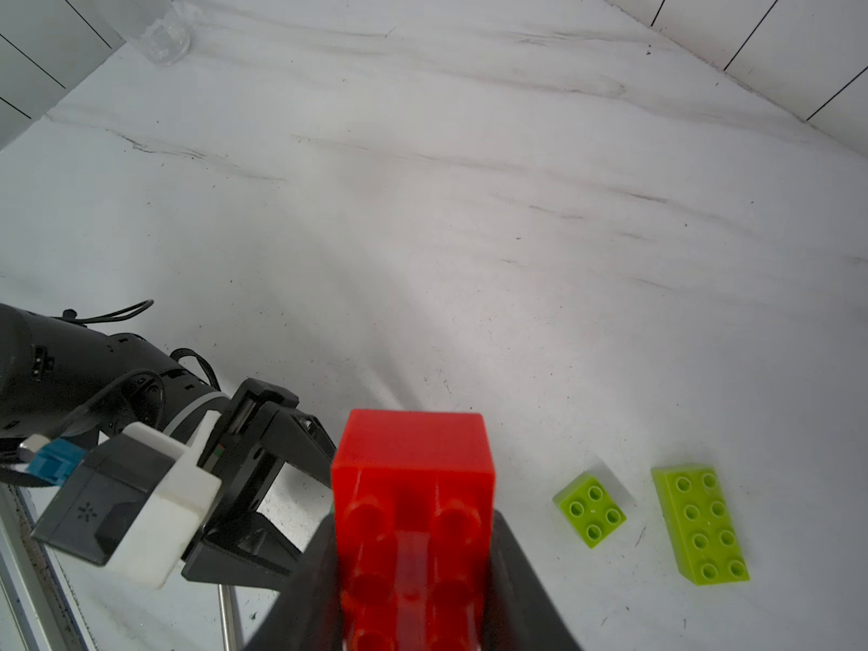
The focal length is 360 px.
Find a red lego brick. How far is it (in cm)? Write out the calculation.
Position in the image: (411, 471)
Opposite edges: (336, 530), (491, 530)
Size in the image = 491 - 336 = 155 px
Real size ≈ 3.3 cm
Depth = focal length * real size / size in the image = 360 * 3.3 / 155 = 7.7 cm
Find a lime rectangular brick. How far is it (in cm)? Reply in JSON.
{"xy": [697, 516], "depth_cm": 23.5}
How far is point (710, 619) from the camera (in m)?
0.239
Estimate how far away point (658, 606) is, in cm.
24.4
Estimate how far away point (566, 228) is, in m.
0.315
